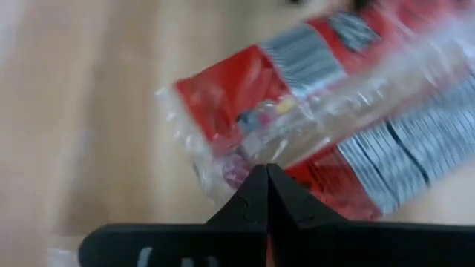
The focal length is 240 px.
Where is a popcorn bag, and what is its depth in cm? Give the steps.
Position in the image: (338, 102)
Edges: (303, 22), (391, 212)
Size in pixels = sqrt((391 - 303)^2 + (212 - 22)^2) = 209 px
Real size: about 9.8 cm
Depth = focal length * real size / size in pixels = 240 * 9.8 / 209 = 11.3 cm
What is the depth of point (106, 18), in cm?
11.7
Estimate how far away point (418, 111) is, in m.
0.11
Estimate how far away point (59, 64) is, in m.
0.11
